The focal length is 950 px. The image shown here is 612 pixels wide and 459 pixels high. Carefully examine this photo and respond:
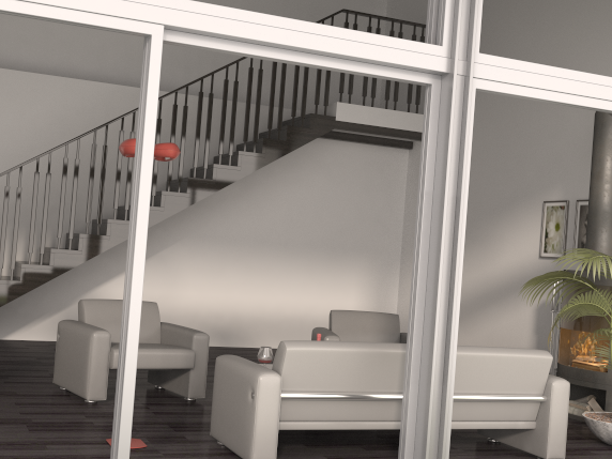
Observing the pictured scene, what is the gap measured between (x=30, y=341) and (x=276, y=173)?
3.53m

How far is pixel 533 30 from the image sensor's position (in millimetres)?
10064

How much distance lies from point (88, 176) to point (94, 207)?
363 millimetres

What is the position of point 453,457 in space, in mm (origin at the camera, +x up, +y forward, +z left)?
(-1428, 5901, -922)

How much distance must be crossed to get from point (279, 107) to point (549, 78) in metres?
5.81

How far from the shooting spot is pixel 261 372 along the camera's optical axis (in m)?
5.20

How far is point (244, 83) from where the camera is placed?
12.7 m

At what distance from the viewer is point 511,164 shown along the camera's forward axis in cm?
1023

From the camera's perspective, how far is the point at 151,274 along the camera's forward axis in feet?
37.0

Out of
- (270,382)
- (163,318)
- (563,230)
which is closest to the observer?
(270,382)

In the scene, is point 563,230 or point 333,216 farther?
point 333,216

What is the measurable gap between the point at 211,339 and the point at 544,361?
6290mm

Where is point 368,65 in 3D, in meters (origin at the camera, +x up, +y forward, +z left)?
(0.86, 4.96, -0.33)

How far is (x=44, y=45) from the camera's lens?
11794mm

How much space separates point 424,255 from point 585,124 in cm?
467

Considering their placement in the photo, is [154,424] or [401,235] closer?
[154,424]

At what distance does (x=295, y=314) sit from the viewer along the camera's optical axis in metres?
12.0

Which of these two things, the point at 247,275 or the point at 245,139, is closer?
the point at 245,139

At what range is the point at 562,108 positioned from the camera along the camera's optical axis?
9.48 meters

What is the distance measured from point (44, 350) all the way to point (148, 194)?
6002mm

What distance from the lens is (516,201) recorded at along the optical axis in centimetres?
1011

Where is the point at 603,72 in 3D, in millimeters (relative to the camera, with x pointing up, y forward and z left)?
(1495, 8920, -2832)

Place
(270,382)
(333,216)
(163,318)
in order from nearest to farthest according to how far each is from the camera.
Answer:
(270,382) < (163,318) < (333,216)
